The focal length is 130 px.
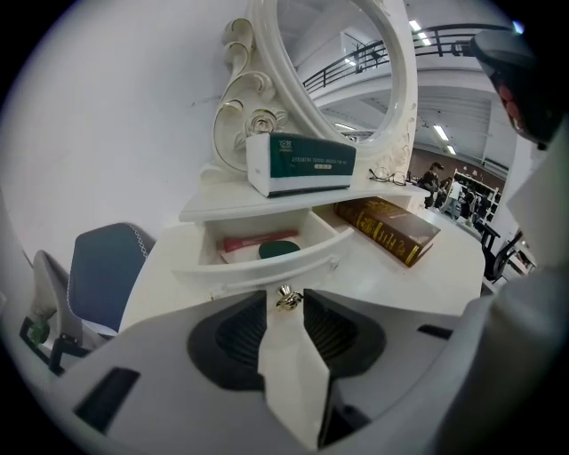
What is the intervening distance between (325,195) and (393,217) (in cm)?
18.3

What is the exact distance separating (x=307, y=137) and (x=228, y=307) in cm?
18.8

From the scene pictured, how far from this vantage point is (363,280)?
0.174 m

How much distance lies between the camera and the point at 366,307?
6.1 cm

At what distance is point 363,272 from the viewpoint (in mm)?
186

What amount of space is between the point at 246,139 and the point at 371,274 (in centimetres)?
28.7

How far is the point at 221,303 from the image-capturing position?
71 millimetres

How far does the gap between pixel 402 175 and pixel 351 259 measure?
18.54 inches

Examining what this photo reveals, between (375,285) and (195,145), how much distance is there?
0.391 metres

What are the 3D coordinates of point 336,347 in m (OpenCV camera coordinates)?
(0.029, 0.067, 0.057)

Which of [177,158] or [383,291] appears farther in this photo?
[177,158]

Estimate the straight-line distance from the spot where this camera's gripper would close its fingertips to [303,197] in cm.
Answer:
11.9

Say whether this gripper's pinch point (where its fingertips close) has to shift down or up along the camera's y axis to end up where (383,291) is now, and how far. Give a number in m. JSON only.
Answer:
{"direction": "down", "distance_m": 0.039}

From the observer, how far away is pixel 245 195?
183mm

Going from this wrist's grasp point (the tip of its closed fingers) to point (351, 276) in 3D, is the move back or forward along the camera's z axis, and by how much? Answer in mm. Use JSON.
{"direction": "forward", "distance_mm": 71}

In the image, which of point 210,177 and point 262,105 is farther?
point 210,177

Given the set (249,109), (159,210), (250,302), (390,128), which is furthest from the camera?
(390,128)

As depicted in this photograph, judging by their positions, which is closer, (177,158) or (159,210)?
(177,158)

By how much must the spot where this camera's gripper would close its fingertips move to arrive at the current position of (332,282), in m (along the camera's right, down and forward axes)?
(0.060, 0.024, 0.065)

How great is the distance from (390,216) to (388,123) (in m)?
0.326

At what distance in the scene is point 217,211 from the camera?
0.139 meters

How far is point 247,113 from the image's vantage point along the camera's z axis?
186 mm

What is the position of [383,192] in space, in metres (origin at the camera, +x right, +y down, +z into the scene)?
(0.226, -0.080, 0.263)

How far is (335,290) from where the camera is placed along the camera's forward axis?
16.4cm

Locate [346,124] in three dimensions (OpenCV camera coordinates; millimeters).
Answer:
(171, -286, 302)

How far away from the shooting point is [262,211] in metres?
0.153

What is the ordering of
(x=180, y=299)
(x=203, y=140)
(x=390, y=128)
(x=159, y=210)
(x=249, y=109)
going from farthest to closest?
(x=390, y=128)
(x=159, y=210)
(x=203, y=140)
(x=249, y=109)
(x=180, y=299)
